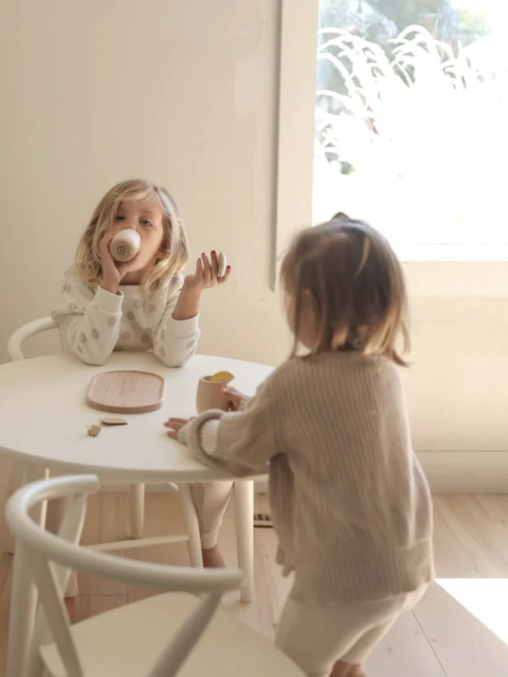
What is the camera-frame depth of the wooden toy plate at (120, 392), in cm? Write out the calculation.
Edges: (87, 390), (164, 392)
True size across the line of sight ~ 14.3 cm
Apparent size = sqrt((164 - 87)**2 + (392 - 390)**2) = 77 px
Focal length ~ 1000 px
Depth = focal length * true size / apparent size = 1000 * 14.3 / 77 = 185.7 cm
